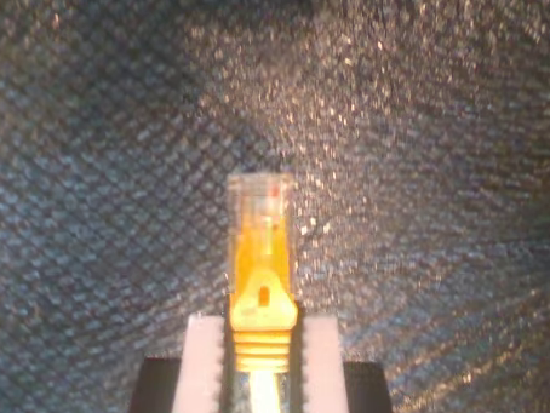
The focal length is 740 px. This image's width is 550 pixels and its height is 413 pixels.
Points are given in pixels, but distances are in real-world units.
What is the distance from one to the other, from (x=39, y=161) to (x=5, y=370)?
0.115 meters

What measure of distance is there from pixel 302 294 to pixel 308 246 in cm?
2.7

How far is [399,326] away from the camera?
16.53 inches

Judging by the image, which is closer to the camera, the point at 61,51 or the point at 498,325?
the point at 61,51

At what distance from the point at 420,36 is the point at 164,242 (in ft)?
0.601

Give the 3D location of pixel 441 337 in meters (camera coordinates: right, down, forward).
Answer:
(0.094, 0.074, 0.422)

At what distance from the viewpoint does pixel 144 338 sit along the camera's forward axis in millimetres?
412

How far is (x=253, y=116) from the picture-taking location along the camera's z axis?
40.8 centimetres

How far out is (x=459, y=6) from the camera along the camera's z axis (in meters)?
0.409

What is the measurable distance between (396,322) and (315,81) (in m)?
0.143

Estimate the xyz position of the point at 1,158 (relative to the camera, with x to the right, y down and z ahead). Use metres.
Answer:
(-0.148, -0.026, 0.401)

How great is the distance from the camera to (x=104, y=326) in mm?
411

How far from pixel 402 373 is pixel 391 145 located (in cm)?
12.8

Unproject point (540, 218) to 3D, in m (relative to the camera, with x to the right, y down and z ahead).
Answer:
(0.151, 0.007, 0.423)

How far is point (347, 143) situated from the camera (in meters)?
0.412

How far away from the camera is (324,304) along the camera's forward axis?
0.417m

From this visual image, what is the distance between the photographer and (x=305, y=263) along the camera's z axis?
0.414 m

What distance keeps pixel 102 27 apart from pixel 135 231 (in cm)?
11.3

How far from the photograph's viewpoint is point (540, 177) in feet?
1.384
